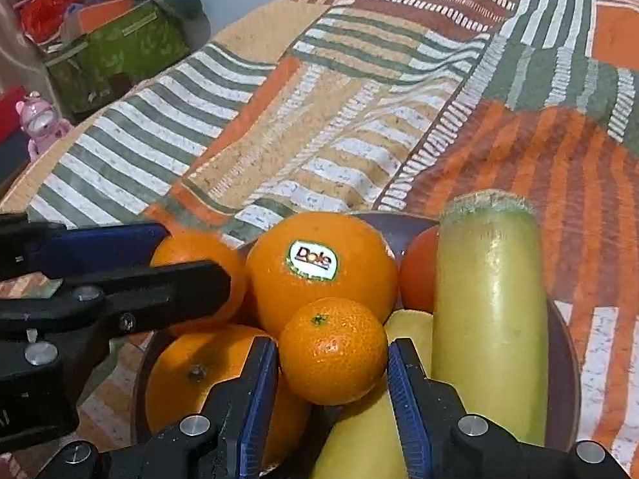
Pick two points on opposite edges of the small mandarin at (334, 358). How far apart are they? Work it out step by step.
Real span: about 3.5 cm
Edges: (320, 298), (346, 404)
Span in the image = sqrt((346 - 320)^2 + (404 - 298)^2) = 109 px
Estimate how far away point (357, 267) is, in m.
0.147
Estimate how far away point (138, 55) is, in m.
1.203
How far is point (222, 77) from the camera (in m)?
0.368
